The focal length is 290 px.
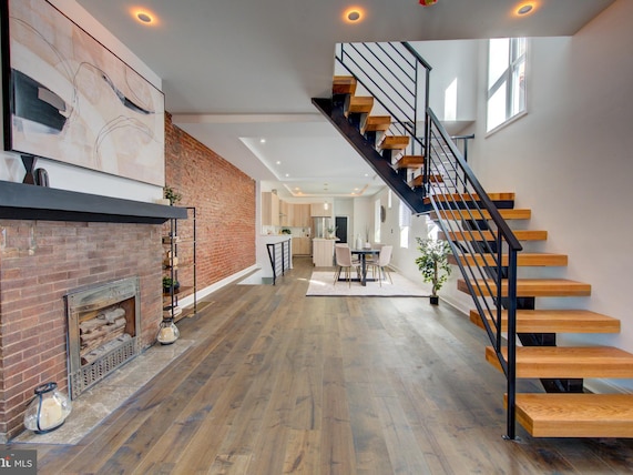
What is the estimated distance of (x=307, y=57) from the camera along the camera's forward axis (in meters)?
2.56

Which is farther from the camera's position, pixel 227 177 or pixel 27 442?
pixel 227 177

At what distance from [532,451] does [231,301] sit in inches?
160

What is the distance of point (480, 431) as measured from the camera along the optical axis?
176 centimetres

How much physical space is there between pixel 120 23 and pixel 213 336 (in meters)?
2.88

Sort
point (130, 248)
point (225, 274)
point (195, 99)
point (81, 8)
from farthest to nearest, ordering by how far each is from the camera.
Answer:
point (225, 274)
point (195, 99)
point (130, 248)
point (81, 8)

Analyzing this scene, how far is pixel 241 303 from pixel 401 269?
4.66 metres

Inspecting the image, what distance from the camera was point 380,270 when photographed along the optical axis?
6.69 m

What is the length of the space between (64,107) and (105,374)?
1952 millimetres

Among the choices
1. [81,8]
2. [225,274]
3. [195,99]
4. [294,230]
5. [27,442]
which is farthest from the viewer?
[294,230]

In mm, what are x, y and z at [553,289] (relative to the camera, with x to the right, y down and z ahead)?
(1730, 376, 2161)

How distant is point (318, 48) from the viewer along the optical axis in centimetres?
242

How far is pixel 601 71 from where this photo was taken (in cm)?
214

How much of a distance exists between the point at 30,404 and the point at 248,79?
9.85 ft

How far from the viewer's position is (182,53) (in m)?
2.53

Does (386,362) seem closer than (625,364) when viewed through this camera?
No

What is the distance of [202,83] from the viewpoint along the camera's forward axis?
306cm

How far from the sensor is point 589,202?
2.23 meters

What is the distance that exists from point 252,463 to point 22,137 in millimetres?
2125

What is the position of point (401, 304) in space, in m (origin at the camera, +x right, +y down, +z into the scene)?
(1.34, 1.05, 4.63)

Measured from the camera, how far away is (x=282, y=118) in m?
3.84

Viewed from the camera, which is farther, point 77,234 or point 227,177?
point 227,177

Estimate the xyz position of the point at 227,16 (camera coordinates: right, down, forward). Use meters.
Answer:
(-0.62, -1.54, 2.05)
